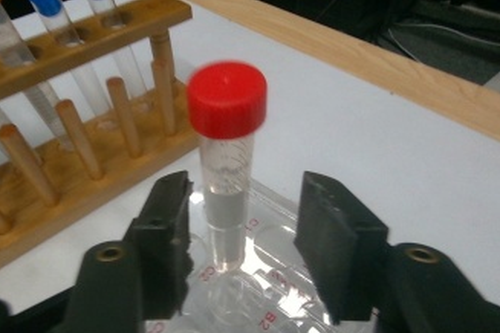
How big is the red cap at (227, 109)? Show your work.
Actual size: about 2.0 cm
Edges: (227, 61), (227, 138)
Size in pixels = 138 - 61 = 77 px
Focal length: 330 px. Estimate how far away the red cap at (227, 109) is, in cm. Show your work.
Depth = focal length * actual size / size in pixels = 330 * 2.0 / 77 = 8.6 cm
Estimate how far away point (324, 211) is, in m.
0.083
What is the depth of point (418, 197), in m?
0.211
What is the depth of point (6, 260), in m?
0.192
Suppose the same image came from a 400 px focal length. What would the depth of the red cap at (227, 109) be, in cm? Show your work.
Depth = focal length * actual size / size in pixels = 400 * 2.0 / 77 = 10.4 cm
